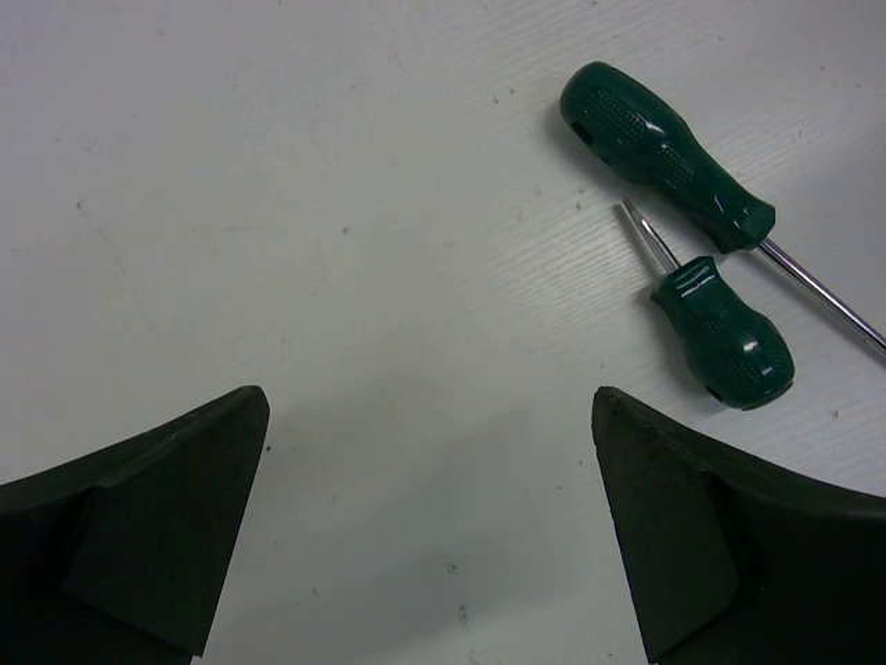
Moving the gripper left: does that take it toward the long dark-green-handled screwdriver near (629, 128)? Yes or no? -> No.
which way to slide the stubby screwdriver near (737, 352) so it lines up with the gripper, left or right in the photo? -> left
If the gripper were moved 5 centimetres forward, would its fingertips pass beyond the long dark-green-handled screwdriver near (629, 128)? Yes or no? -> No.
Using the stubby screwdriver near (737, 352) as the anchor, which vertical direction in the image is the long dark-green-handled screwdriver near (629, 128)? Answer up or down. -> up
